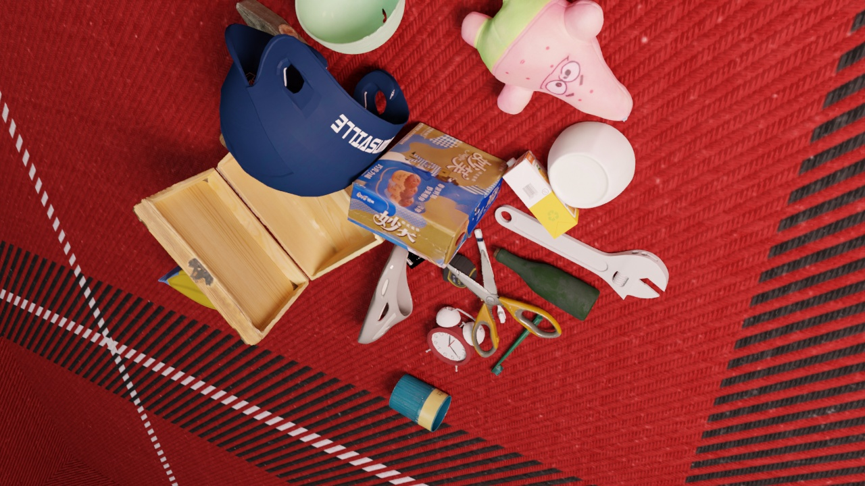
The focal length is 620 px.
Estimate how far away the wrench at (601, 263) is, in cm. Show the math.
Opposite edges: (496, 220), (669, 277)
True size parallel to the image plane ~ 27.3 cm
Apparent size = sqrt((669 - 496)**2 + (277 - 220)**2) = 182 px
Depth = focal length * true size / apparent size = 620 * 27.3 / 182 = 93.0 cm
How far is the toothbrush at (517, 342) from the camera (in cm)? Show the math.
Opposite edges: (540, 315), (493, 374)
True size parallel to the image plane ~ 13.4 cm
Apparent size = sqrt((540 - 493)**2 + (374 - 315)**2) = 75 px
Depth = focal length * true size / apparent size = 620 * 13.4 / 75 = 110.8 cm
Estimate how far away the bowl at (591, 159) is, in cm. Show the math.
Opposite edges: (547, 165), (635, 165)
True size parallel to the image plane ~ 11.8 cm
Apparent size = 635 - 547 = 88 px
Depth = focal length * true size / apparent size = 620 * 11.8 / 88 = 83.1 cm
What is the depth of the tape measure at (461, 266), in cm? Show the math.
Opposite edges: (470, 260), (451, 284)
True size parallel to the image plane ~ 5.3 cm
Apparent size = sqrt((470 - 451)**2 + (284 - 260)**2) = 31 px
Depth = focal length * true size / apparent size = 620 * 5.3 / 31 = 106.0 cm
